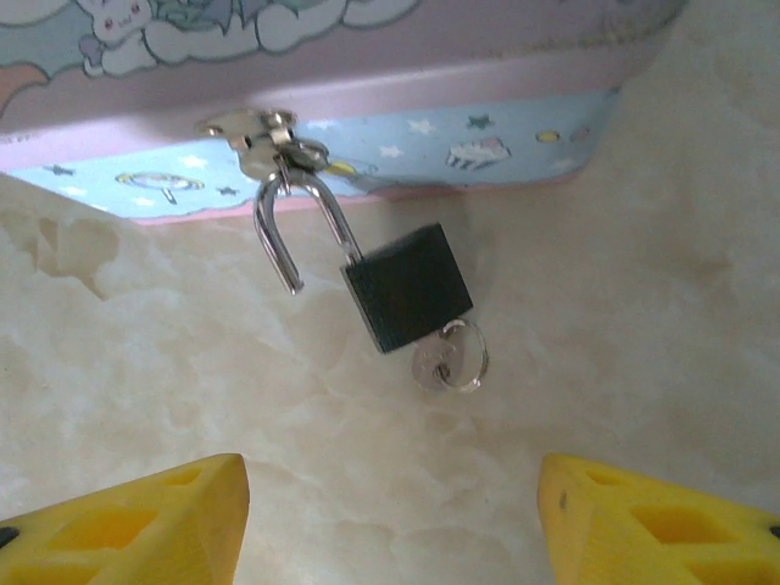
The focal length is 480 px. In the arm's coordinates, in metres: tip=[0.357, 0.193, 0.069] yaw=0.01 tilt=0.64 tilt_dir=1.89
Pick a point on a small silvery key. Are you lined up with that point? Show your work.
Small silvery key: pixel (436, 363)
Spot straight below the gripper: (432, 439)
Offset right in the image ≈ 0.002 m
Offset up in the image ≈ 0.023 m
Image right, in the arm's axes = (cos(yaw), sin(yaw)) = (cos(0.01), sin(0.01)) = (1.000, 0.010)
Image up, in the arm's axes = (-sin(yaw), cos(yaw)) = (-0.010, 1.000)
Move = offset right × image right + offset up × image up = 0.002 × (1.000, 0.010) + 0.023 × (-0.010, 1.000) = (0.002, 0.023) m
Goal = tip + move = (0.357, 0.193) + (0.002, 0.023) = (0.359, 0.216) m
Length of the move = √(0.002² + 0.023²) = 0.023 m
Lined up (within 0.02 m)? 0.023 ≥ 0.02, so no
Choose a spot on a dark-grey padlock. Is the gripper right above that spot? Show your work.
Dark-grey padlock: pixel (406, 288)
Spot straight below the gripper: (432, 439)
Offset right in the image ≈ -0.005 m
Offset up in the image ≈ 0.044 m
Image right, in the arm's axes = (cos(yaw), sin(yaw)) = (cos(0.01), sin(0.01)) = (1.000, 0.010)
Image up, in the arm's axes = (-sin(yaw), cos(yaw)) = (-0.010, 1.000)
Move = offset right × image right + offset up × image up = -0.005 × (1.000, 0.010) + 0.044 × (-0.010, 1.000) = (-0.005, 0.044) m
Goal = tip + move = (0.357, 0.193) + (-0.005, 0.044) = (0.352, 0.237) m
Length of the move = √((-0.005)² + 0.044²) = 0.044 m
Lined up (within 0.02 m)? 0.044 ≥ 0.02, so no
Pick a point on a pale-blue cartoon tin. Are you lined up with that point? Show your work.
Pale-blue cartoon tin: pixel (366, 84)
Spot straight below the gripper: (432, 439)
Offset right in the image ≈ -0.001 m
Offset up in the image ≈ 0.072 m
Image right, in the arm's axes = (cos(yaw), sin(yaw)) = (cos(0.01), sin(0.01)) = (1.000, 0.010)
Image up, in the arm's axes = (-sin(yaw), cos(yaw)) = (-0.010, 1.000)
Move = offset right × image right + offset up × image up = -0.001 × (1.000, 0.010) + 0.072 × (-0.010, 1.000) = (-0.002, 0.072) m
Goal = tip + move = (0.357, 0.193) + (-0.002, 0.072) = (0.355, 0.265) m
Length of the move = √((-0.002)² + 0.072²) = 0.072 m
Lined up (within 0.02 m)? 0.072 ≥ 0.02, so no
